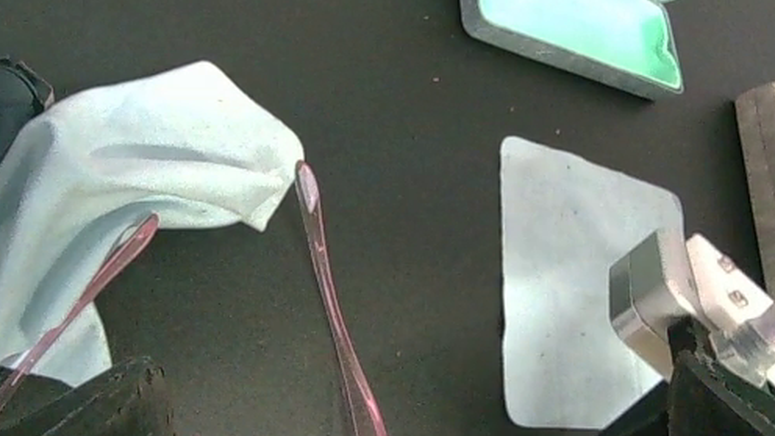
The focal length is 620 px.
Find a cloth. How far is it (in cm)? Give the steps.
Position in the image: (575, 214)
Edges: (591, 163), (591, 427)
Apparent size = 427 - 163 = 264 px
True size ~ 13.3 cm
Distance = focal length * true size / apparent size = 620 * 13.3 / 264 = 31.2 cm
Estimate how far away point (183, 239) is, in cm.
20.1
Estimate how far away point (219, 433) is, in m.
0.190
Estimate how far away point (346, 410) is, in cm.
21.5
